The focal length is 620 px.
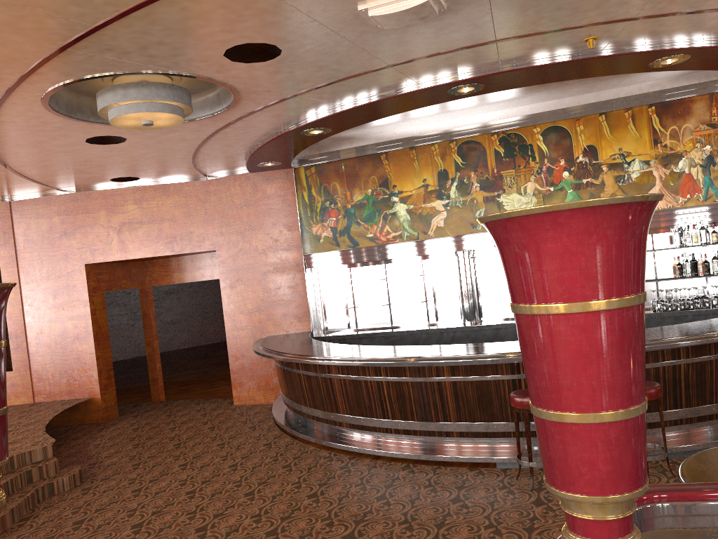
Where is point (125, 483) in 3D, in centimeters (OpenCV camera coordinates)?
(-239, 211, 637)

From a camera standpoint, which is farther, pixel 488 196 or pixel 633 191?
pixel 488 196

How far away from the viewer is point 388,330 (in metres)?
8.95

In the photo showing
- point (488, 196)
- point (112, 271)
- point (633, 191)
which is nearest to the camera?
point (633, 191)

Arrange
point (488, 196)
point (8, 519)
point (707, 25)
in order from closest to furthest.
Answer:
point (707, 25) → point (8, 519) → point (488, 196)

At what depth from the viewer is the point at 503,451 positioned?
18.8 ft

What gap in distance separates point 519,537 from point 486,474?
1287 mm

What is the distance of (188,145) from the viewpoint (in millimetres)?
7420

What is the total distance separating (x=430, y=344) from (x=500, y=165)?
2.62 metres

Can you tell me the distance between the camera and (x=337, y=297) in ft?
31.5

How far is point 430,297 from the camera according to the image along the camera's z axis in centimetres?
908

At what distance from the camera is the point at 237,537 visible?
473 cm

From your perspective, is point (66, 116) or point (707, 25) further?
point (66, 116)

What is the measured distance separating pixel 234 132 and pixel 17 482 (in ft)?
13.9

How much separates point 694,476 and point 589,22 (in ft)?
11.8

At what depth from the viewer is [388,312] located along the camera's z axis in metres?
9.32

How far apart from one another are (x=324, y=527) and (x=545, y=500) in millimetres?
1710

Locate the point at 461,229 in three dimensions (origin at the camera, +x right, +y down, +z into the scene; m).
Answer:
(1.42, -0.68, 8.66)

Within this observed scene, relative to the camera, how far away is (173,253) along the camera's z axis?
31.7ft

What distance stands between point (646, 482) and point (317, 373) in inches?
226

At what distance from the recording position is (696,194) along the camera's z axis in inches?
300

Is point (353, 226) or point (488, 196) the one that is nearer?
point (488, 196)

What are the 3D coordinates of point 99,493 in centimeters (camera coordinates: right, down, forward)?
(-257, 213, 617)
